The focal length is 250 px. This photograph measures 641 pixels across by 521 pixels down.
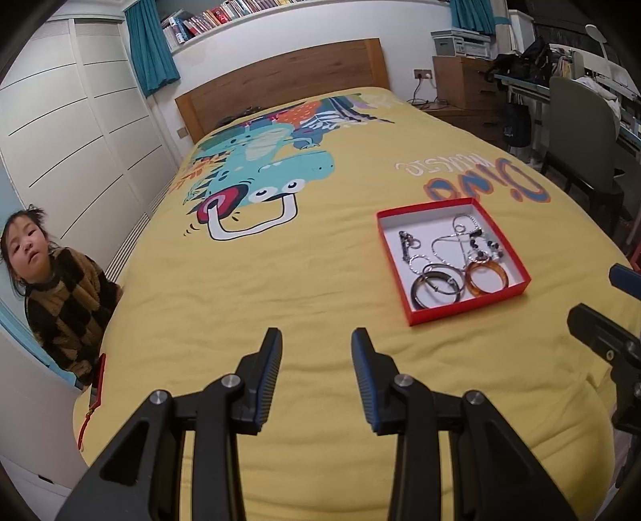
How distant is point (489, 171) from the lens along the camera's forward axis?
48.5cm

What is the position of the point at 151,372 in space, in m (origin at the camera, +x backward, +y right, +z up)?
(-0.353, -0.308, -0.191)

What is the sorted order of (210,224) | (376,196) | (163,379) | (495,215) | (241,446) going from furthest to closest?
(210,224)
(376,196)
(495,215)
(163,379)
(241,446)

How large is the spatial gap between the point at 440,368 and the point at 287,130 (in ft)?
4.12

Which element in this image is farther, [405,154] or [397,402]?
[405,154]

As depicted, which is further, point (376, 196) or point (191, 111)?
point (191, 111)

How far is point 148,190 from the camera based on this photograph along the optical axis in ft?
4.27

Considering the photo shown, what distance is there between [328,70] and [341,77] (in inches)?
4.33

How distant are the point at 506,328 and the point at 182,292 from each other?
587 millimetres

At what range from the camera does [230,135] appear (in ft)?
4.17

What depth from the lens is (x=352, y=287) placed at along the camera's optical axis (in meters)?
0.37

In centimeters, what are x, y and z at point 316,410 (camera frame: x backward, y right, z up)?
(-26.9, -0.1, -17.2)

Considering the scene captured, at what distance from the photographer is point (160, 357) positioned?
0.37 metres

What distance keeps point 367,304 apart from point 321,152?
0.63 m

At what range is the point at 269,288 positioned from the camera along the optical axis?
0.42 m

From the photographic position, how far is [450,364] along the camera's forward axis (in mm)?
251

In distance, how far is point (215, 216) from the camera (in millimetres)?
647
